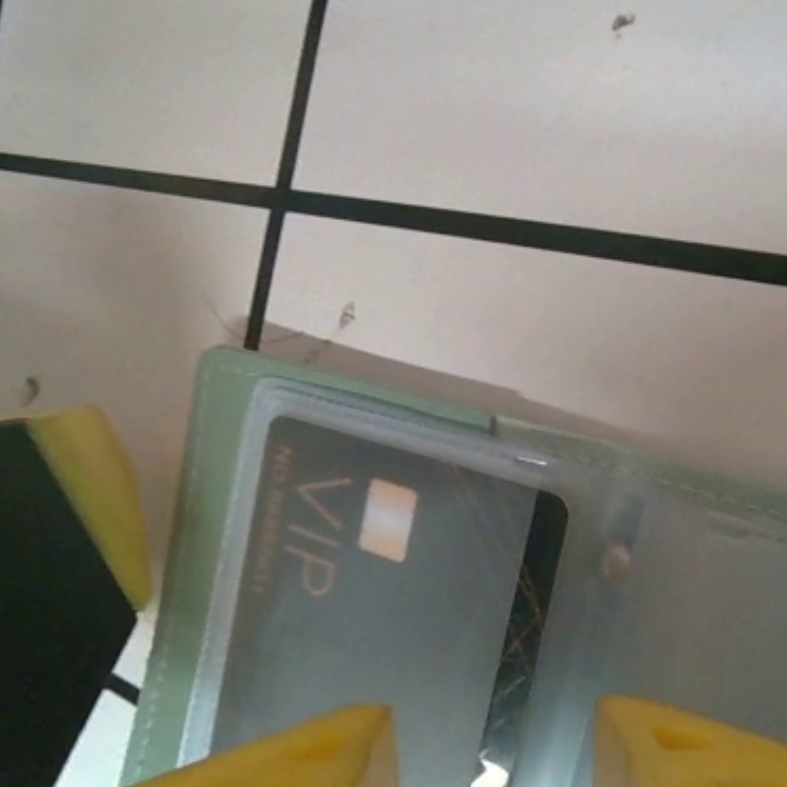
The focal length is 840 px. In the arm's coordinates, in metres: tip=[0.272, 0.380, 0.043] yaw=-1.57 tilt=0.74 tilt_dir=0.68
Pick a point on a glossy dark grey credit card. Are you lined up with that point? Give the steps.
Glossy dark grey credit card: pixel (370, 619)
Spot straight below the gripper: (587, 696)
Gap right in the image ≈ -0.038 m
Gap up in the image ≈ 0.008 m
Image right, in the arm's axes = (cos(yaw), sin(yaw)) = (cos(-1.57), sin(-1.57)) = (0.001, -1.000)
Image up, in the arm's axes = (-sin(yaw), cos(yaw)) = (1.000, 0.001)
Move = gap right × image right + gap up × image up = -0.038 × (0.001, -1.000) + 0.008 × (1.000, 0.001) = (0.008, 0.038) m
New position = tip + move = (0.272, 0.380) + (0.008, 0.038) = (0.280, 0.418) m
Length of the move = √(0.008² + 0.038²) = 0.039 m
Lined up (within 0.02 m)? 0.039 ≥ 0.02, so no
